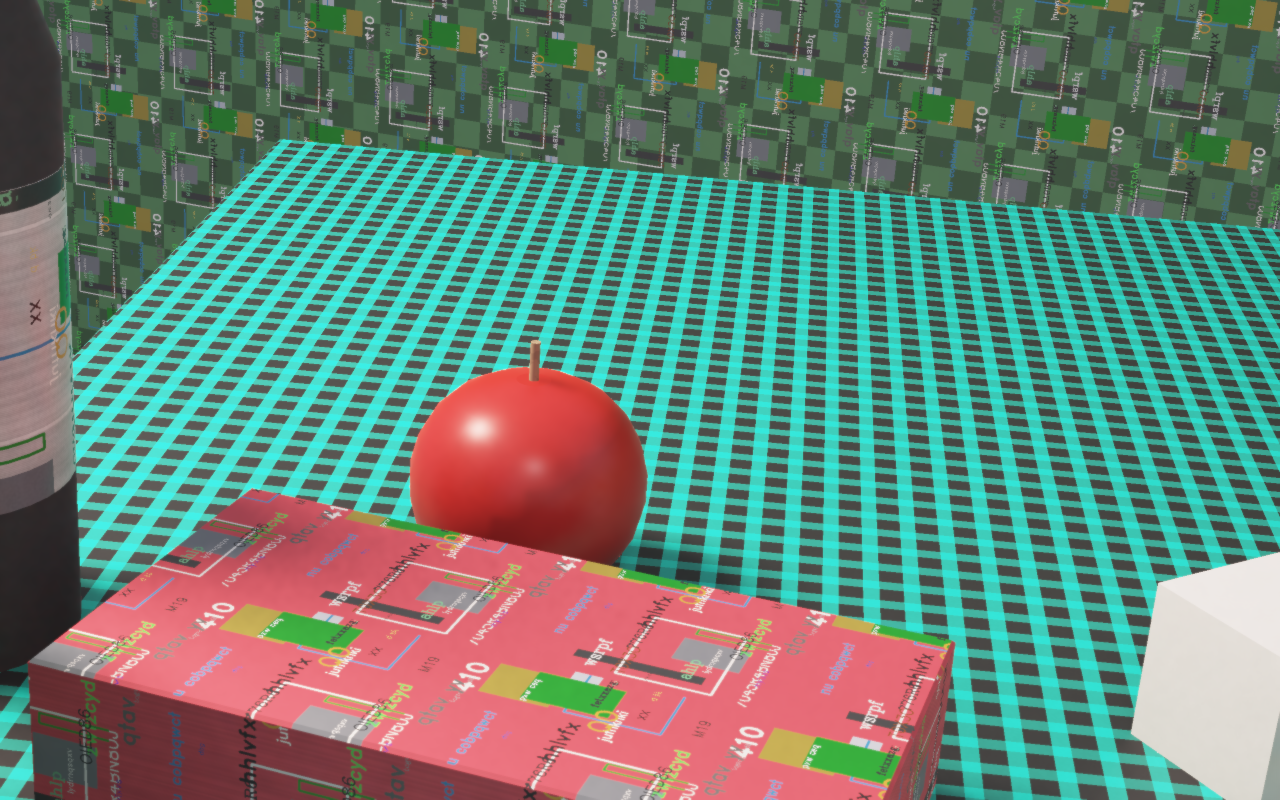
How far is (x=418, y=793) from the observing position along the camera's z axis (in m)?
0.40

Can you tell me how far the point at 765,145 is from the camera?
2.64 meters

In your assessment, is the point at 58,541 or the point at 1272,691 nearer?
the point at 1272,691

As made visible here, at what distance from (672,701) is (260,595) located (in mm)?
95

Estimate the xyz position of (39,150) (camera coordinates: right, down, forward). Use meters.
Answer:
(-0.130, -0.054, 0.454)

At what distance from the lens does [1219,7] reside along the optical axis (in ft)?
7.87

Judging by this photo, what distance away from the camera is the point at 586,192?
87.0cm

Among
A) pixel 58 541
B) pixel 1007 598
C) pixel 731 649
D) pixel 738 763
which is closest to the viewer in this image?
pixel 738 763

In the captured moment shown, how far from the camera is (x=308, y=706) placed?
0.41m

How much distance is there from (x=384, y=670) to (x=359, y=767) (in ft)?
0.09

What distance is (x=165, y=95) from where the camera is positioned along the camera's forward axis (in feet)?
9.53

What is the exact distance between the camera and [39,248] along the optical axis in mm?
460

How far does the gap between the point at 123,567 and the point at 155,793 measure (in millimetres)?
127

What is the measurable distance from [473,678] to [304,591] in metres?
0.05

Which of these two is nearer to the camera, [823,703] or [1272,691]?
[823,703]

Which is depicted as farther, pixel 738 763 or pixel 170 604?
pixel 170 604

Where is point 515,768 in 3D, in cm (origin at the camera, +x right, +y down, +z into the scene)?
(-2.3, 6.9, 39.5)

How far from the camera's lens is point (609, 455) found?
20.34 inches

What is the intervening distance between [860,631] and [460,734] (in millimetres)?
97

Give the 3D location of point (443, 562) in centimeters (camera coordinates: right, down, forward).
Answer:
(-4.4, 3.6, 47.1)

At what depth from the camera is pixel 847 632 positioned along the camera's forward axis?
453 mm

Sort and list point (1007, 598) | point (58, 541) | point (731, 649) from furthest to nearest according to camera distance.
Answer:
1. point (1007, 598)
2. point (58, 541)
3. point (731, 649)

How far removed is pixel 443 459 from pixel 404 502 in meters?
0.07
